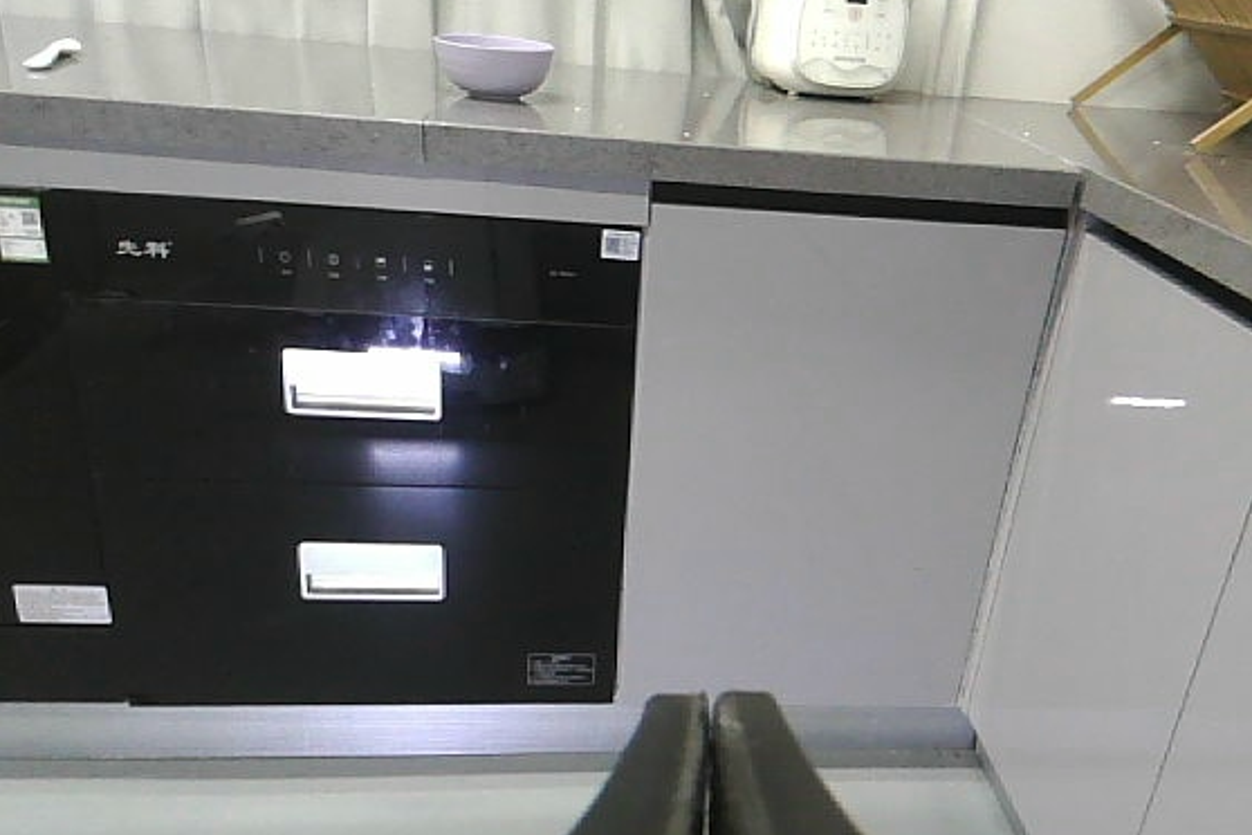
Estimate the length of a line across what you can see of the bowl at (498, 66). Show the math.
True span ≈ 11.8 cm
Endpoints: (440, 66), (548, 66)
Span in the image = 548 - 440 = 108 px
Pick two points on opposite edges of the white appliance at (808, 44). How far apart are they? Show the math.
True span ≈ 23.5 cm
Endpoints: (748, 44), (905, 44)
Span in the image = 905 - 748 = 157 px
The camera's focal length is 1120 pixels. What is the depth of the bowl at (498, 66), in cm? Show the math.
Depth = focal length × true span / span in the image = 1120 × 11.8 / 108 = 122.4 cm
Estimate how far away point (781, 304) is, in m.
1.237
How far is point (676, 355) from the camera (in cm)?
125.3
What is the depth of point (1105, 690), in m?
1.162
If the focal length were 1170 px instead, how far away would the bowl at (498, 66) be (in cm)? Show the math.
Depth = focal length × true span / span in the image = 1170 × 11.8 / 108 = 127.8 cm
